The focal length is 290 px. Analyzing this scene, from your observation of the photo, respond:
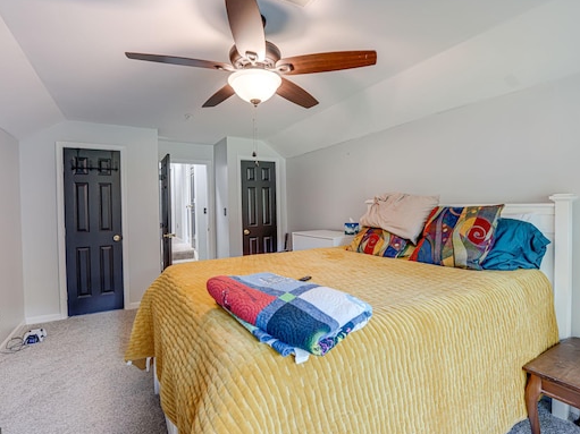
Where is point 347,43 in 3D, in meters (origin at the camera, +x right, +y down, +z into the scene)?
(0.38, -1.16, 1.93)

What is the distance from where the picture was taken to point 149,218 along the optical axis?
3811 mm

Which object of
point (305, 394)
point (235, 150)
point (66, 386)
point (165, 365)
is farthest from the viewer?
point (235, 150)

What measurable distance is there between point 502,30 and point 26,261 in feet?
15.7

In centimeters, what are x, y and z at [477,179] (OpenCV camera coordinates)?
(150, -30, 237)

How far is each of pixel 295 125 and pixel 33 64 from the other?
262 centimetres

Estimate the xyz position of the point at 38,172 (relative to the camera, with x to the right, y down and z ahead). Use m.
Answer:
(-2.83, -0.50, 3.25)

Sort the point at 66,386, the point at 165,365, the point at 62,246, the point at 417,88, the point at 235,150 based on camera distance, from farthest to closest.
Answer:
the point at 235,150 → the point at 62,246 → the point at 417,88 → the point at 66,386 → the point at 165,365

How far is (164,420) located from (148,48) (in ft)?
7.68

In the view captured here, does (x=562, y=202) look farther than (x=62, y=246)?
No

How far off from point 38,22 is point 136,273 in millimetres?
2864

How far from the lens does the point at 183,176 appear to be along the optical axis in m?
7.57

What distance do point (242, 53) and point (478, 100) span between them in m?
1.89

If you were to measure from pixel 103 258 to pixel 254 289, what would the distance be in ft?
10.7

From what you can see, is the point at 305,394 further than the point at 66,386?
No

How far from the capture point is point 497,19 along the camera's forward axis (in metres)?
1.74

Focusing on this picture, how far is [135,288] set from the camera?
3.74 m

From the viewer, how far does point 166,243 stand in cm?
392

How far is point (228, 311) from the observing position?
108 cm

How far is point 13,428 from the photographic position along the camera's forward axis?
5.46 ft

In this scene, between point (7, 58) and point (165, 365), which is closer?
point (165, 365)

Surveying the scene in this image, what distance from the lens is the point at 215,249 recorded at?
4964mm

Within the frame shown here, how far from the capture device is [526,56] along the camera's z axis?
1877 millimetres
